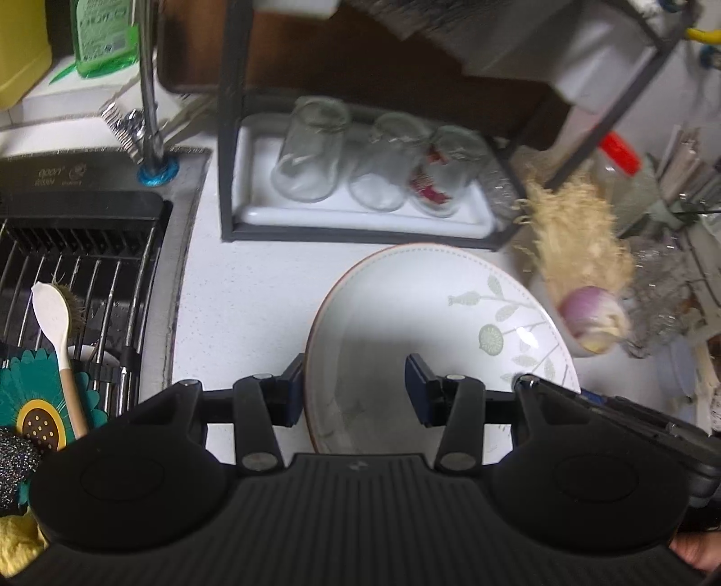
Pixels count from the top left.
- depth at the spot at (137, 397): 20 cm.
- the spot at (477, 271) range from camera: 21 cm.
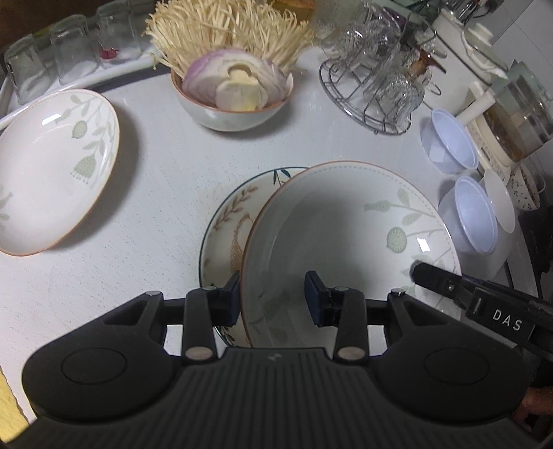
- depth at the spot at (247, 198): 22 cm.
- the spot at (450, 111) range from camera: 40 cm.
